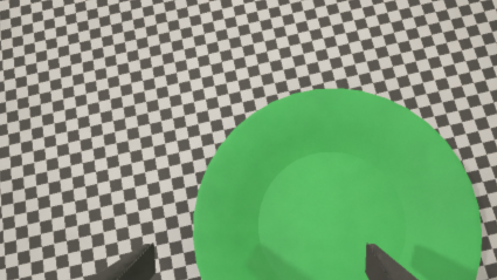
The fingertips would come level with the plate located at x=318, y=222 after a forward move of 65 mm.
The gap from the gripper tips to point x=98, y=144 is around 152 mm.
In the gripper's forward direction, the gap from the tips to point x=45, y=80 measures 111 mm.
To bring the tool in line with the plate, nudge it right.
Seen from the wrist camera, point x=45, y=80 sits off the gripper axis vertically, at 81 mm up.
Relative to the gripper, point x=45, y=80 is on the left.
